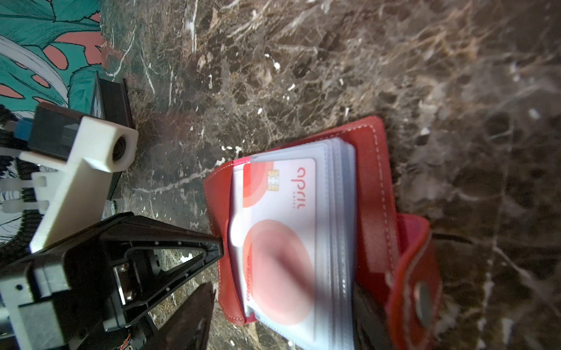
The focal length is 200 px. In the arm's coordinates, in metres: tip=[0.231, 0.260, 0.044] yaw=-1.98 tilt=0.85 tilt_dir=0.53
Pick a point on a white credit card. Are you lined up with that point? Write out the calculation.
White credit card: pixel (285, 242)
Spot straight below the gripper: (281, 290)
Offset right in the picture ≈ 0.001 m
Offset up in the picture ≈ 0.022 m
Picture right, in the arm's axes = (cos(yaw), sin(yaw)) = (cos(-1.98), sin(-1.98)) = (-0.398, -0.917)
Picture up, in the arm's axes = (-sin(yaw), cos(yaw)) = (0.917, -0.398)
Move = offset right × picture right + offset up × picture up = 0.001 × (-0.398, -0.917) + 0.022 × (0.917, -0.398) = (0.020, -0.010) m
Target = tip + move = (0.231, 0.260) + (0.020, -0.010) = (0.251, 0.250) m
Length of the move = √(0.020² + (-0.010)²) = 0.022 m
Lined up (within 0.02 m)? 0.022 ≥ 0.02, so no
